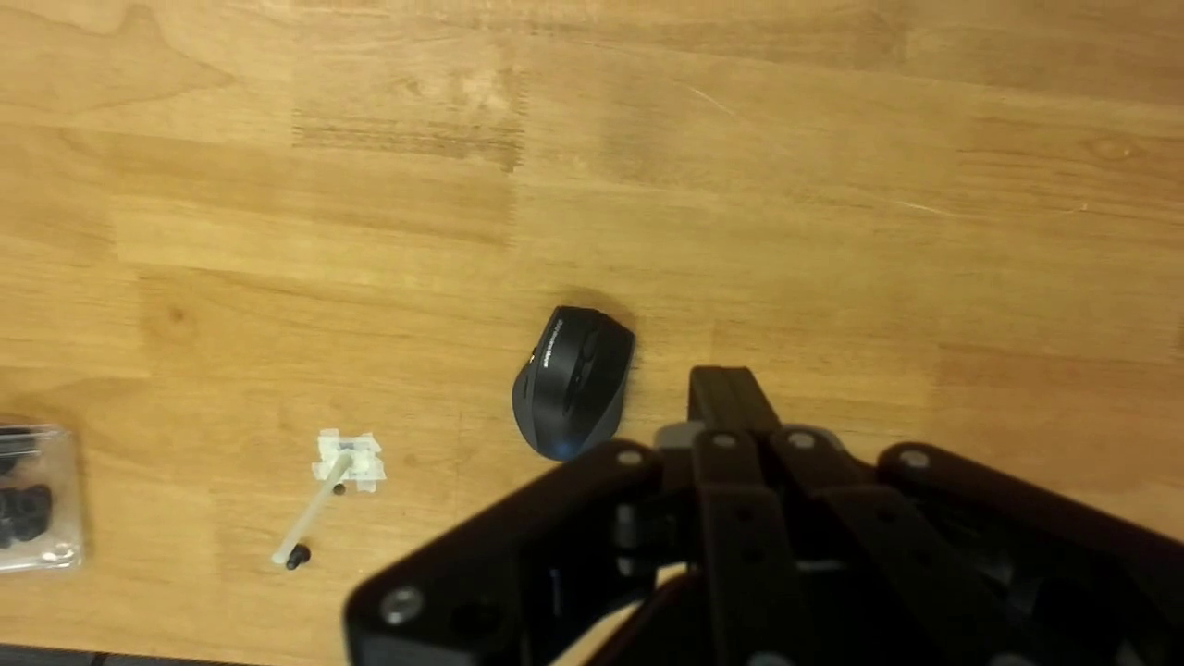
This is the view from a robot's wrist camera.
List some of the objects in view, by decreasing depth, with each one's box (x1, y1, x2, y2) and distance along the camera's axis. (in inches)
- clear plastic container: [0, 425, 83, 573], 18.4 in
- white adhesive mount: [312, 428, 387, 492], 18.2 in
- black computer mouse: [512, 306, 635, 461], 16.1 in

